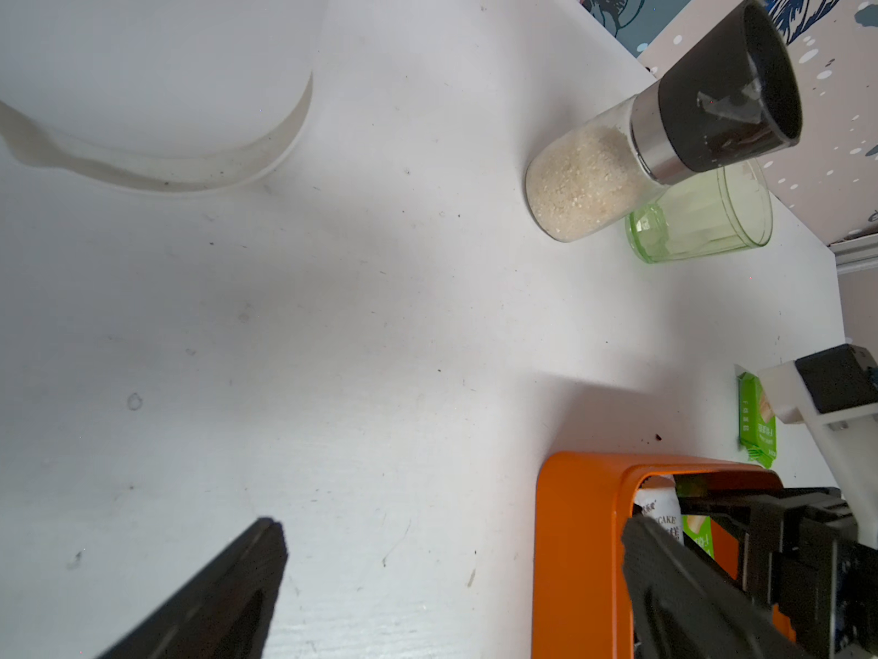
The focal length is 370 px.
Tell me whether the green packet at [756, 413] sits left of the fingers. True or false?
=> false
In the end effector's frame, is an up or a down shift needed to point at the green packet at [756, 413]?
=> down
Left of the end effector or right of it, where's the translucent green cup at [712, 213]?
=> right
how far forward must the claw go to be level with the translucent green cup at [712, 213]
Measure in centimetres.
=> 19.1 cm
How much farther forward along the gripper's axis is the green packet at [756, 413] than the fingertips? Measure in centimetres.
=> 21.9 cm
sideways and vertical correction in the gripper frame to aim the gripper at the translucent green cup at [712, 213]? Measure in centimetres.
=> 17.4 cm right and 3.7 cm up
